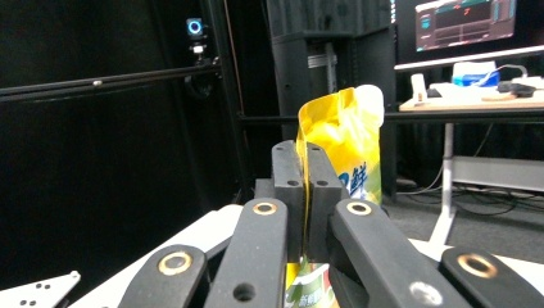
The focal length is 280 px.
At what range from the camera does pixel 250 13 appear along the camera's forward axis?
53.23 inches

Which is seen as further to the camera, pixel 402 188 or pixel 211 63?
pixel 402 188

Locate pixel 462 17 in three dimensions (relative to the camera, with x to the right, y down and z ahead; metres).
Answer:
(0.832, -0.594, 1.205)

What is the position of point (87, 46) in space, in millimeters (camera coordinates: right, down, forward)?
(-664, -387, 1000)

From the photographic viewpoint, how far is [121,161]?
3.774 ft

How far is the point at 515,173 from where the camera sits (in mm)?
1340

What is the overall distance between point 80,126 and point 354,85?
155.7cm

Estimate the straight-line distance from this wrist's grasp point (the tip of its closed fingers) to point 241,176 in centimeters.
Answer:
151.8

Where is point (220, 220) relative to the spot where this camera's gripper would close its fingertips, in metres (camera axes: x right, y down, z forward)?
(-0.135, 0.156, 0.572)

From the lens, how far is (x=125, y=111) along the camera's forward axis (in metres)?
1.142

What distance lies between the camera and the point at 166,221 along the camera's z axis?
1.338 m

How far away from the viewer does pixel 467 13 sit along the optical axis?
3.914ft

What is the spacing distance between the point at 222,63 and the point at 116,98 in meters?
0.525

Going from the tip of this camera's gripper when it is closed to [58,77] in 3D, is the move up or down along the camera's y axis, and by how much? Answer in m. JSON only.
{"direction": "up", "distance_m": 0.264}

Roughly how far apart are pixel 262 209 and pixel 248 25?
146.1 cm

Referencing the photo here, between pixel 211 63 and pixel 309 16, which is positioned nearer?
pixel 211 63

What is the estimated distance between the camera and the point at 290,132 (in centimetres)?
150.3

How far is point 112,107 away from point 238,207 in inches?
28.69

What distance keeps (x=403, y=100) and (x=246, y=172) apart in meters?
0.933

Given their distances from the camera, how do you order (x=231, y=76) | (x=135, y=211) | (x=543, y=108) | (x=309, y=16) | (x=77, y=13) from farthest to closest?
(x=309, y=16) → (x=231, y=76) → (x=135, y=211) → (x=77, y=13) → (x=543, y=108)

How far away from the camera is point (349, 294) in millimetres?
69

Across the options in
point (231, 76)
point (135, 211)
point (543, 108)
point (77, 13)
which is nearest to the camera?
point (543, 108)

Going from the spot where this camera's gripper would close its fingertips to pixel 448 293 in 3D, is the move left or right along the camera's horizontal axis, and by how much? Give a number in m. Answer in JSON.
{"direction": "right", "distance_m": 0.021}

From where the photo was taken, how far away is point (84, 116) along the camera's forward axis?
1027 millimetres

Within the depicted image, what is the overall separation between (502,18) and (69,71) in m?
1.684

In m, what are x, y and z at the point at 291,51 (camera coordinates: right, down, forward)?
(0.106, -0.528, 1.446)
